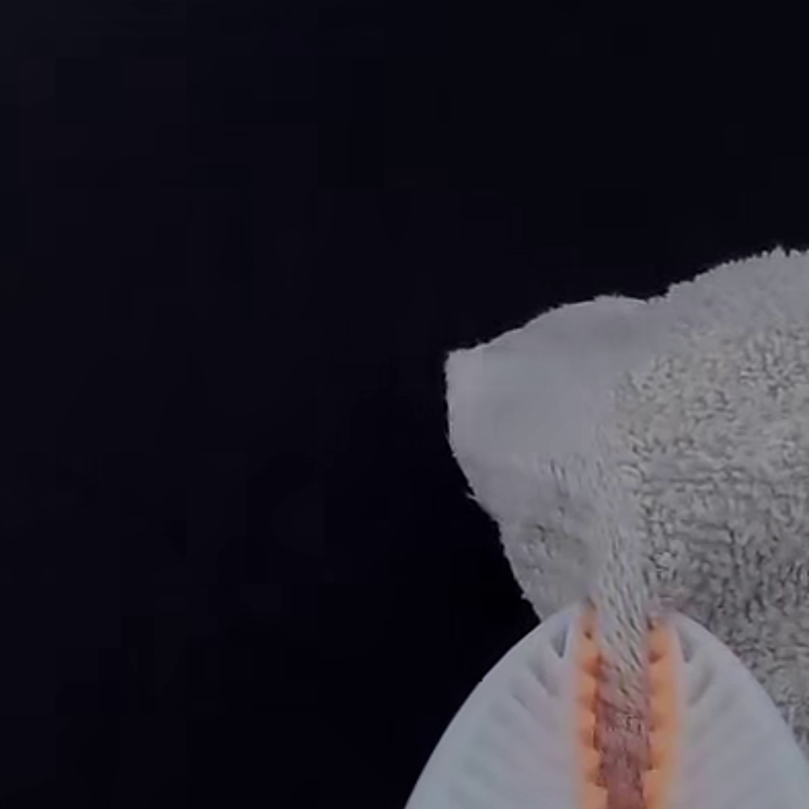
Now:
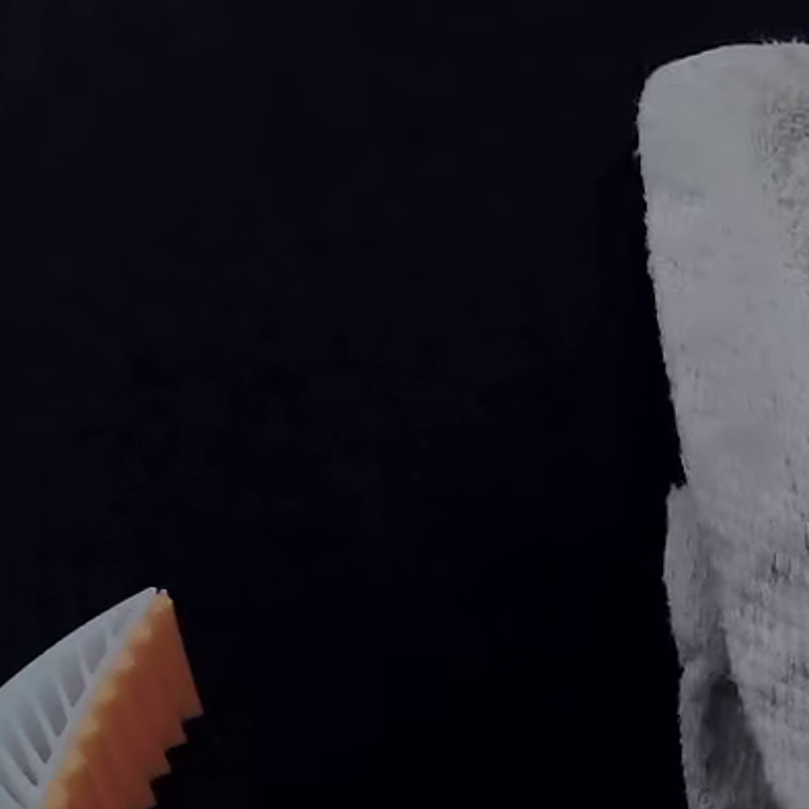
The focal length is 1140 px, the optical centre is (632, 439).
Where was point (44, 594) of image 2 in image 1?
out of view
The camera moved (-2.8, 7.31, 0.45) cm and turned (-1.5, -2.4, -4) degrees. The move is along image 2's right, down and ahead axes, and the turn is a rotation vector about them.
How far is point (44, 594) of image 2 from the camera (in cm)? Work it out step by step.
In image 1: out of view, so can't triangulate
Estimated depth ~ 15.2 cm
